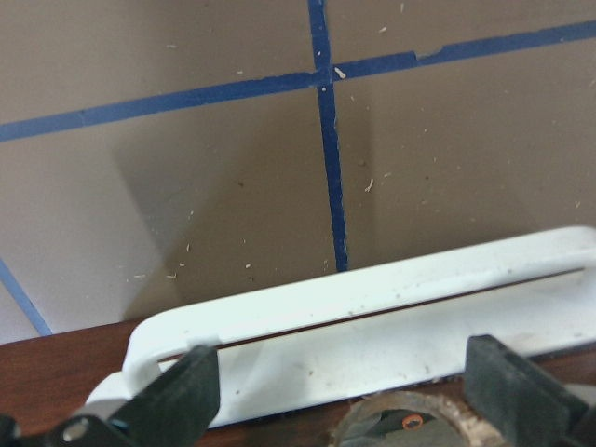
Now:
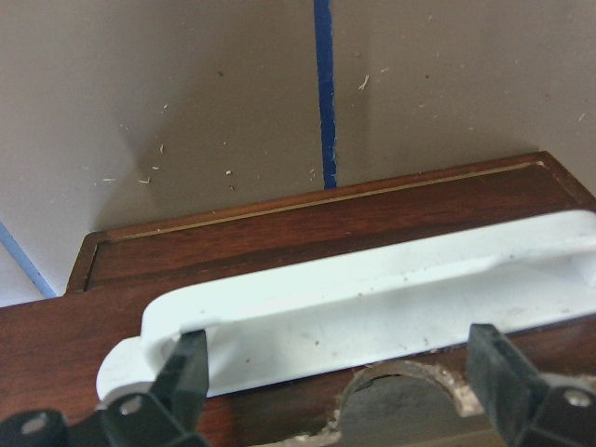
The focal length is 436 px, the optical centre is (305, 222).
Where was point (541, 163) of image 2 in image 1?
hidden
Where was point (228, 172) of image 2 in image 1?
[248, 266]
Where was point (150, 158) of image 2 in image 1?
[177, 257]
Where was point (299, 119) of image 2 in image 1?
[312, 218]
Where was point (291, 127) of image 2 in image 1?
[304, 225]
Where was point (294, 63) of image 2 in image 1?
[306, 173]
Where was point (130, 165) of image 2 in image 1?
[159, 263]
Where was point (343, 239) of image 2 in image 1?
hidden
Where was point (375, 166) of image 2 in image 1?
[384, 255]
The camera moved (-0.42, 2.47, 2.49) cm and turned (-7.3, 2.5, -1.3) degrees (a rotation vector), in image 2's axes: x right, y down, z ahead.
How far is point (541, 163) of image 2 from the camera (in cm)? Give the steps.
Match in image 1: hidden, so can't triangulate
Depth by eye ~ 31.9 cm
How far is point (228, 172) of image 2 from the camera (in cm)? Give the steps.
Match in image 1: (248, 266)
Lens distortion: small
Corrected for the turn = (248, 266) rotated by (7.3, -2.5, 1.3) degrees = (228, 209)
Shift in y = 209 - 172 = 37 px
Pixels from centre = 209 - 222 = -13 px
Depth = (focal length * move down - pixels from centre * move ahead) / shift = (436 * 2.47 - (-13) * 2.49) / 37 = (1076.92 - (-32.37)) / 37 = 1109.29 / 37 = 30.0 cm
